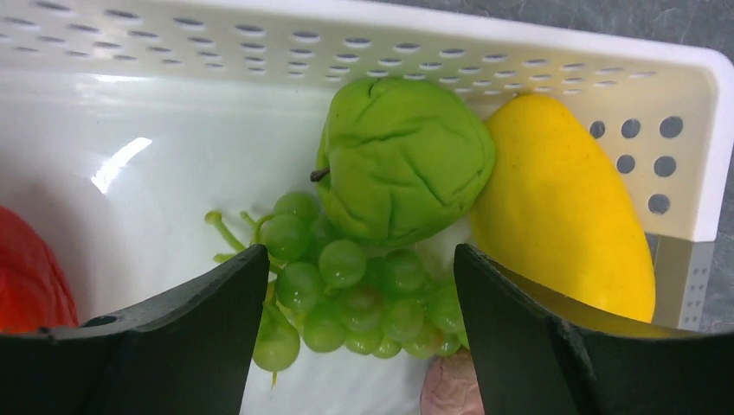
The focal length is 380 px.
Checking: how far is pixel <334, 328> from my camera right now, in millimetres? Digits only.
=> 140
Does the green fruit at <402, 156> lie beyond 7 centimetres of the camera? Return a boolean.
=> true
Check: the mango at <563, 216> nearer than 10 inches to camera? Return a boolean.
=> true
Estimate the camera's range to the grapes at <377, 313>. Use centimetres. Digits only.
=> 14
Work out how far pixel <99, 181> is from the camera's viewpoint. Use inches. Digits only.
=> 6
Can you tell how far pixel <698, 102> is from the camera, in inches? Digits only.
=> 5
